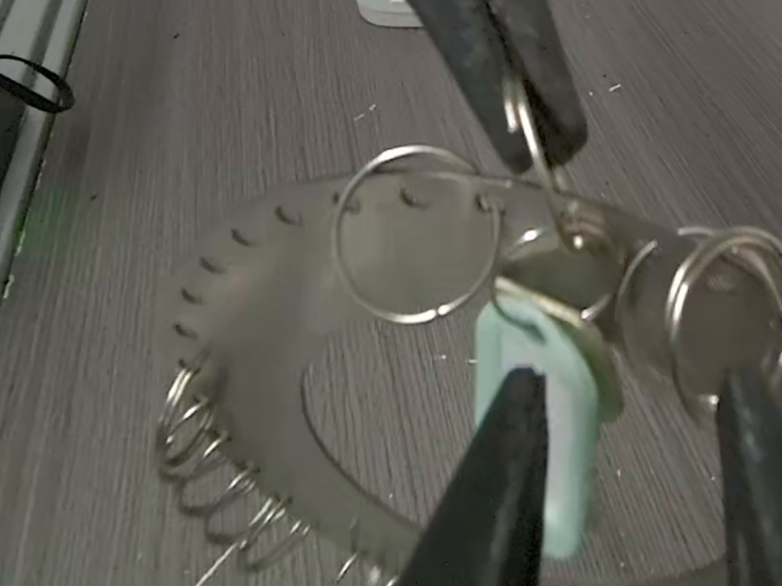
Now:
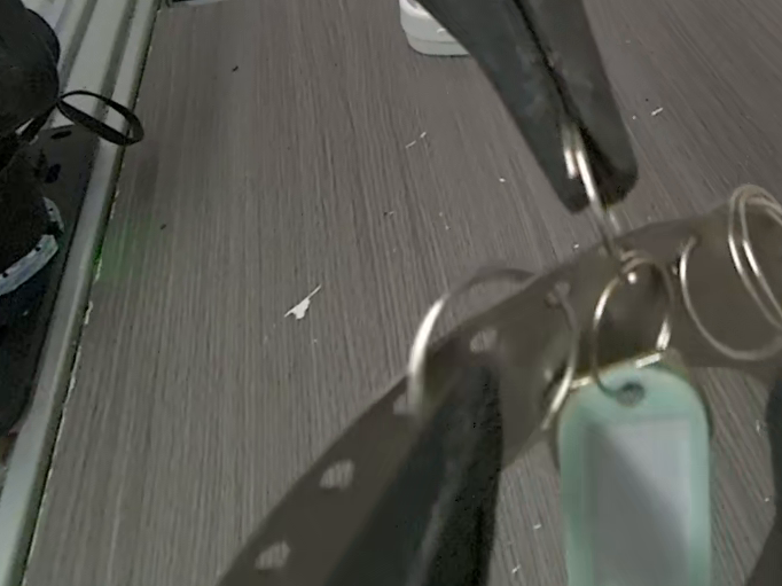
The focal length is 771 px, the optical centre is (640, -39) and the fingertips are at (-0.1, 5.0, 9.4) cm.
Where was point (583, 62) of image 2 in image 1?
[528, 11]
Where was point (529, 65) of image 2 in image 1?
[468, 12]
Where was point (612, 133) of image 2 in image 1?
[558, 87]
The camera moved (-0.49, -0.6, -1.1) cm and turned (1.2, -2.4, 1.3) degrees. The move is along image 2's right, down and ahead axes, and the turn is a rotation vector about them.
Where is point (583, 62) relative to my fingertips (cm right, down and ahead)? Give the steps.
Match in image 1: (528, 11)
Lens distortion: small
Without the rotation = (528, 11) rotated by (-1.2, 2.4, -1.3) degrees = (562, 29)
Parallax in y = 29 − 62 = -33 px
Pixels from centre = 29 − (-39) = 68 px
Depth = (focal length × move down − pixels from centre × move ahead) ÷ parallax = (771 × (-0.6) − 68 × (-1.1)) ÷ (-33) = (-462.6 − (-74.8)) ÷ (-33) = -387.8 ÷ (-33) = 11.8 cm
Right of the camera = (x − centre x) × depth ÷ focal length = (583 − 640) × 11.8 ÷ 771 = -0.9 cm
Down from the camera = (y − centre y) × depth ÷ focal length = (62 − (-39)) × 11.8 ÷ 771 = 1.5 cm
Offset = (right, down, depth) − fingertips = (-0.9, 1.5, 11.8) − (-0.1, 5.0, 9.4) = (-0.8, -3.5, 2.4) cm
Between the fingers? no
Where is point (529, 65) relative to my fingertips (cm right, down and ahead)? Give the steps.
Match in image 1: (468, 12)
Lens distortion: small
Without the rotation = (468, 12) rotated by (-1.2, 2.4, -1.3) degrees = (503, 31)
Parallax in y = 31 − 65 = -34 px
Pixels from centre = 31 − (-39) = 70 px
Depth = (focal length × move down − pixels from centre × move ahead) ÷ parallax = (771 × (-0.6) − 70 × (-1.1)) ÷ (-34) = (-462.6 − (-77)) ÷ (-34) = -385.6 ÷ (-34) = 11.3 cm
Right of the camera = (x − centre x) × depth ÷ focal length = (529 − 640) × 11.3 ÷ 771 = -1.6 cm
Down from the camera = (y − centre y) × depth ÷ focal length = (65 − (-39)) × 11.3 ÷ 771 = 1.5 cm
Offset = (right, down, depth) − fingertips = (-1.6, 1.5, 11.3) − (-0.1, 5.0, 9.4) = (-1.5, -3.5, 1.9) cm
Between the fingers? no
